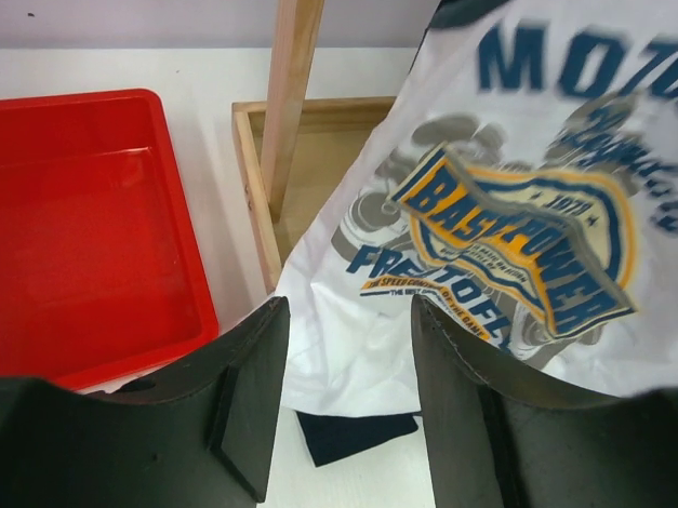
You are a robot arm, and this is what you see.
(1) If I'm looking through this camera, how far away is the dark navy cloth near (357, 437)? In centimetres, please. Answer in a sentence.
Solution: The dark navy cloth near (357, 437) has a depth from the camera of 39.9 cm.
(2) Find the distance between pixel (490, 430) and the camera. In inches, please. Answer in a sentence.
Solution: The distance between the lens and pixel (490, 430) is 2.5 in.
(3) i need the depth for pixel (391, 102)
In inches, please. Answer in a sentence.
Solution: From the viewpoint of this photo, pixel (391, 102) is 22.0 in away.
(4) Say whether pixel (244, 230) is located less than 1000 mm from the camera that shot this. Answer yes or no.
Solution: Yes
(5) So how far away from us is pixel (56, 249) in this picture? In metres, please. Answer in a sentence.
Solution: The distance from the camera to pixel (56, 249) is 0.429 m.
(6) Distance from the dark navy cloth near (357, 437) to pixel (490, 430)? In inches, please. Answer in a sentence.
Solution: The straight-line distance between pixel (490, 430) and the dark navy cloth near (357, 437) is 14.4 in.
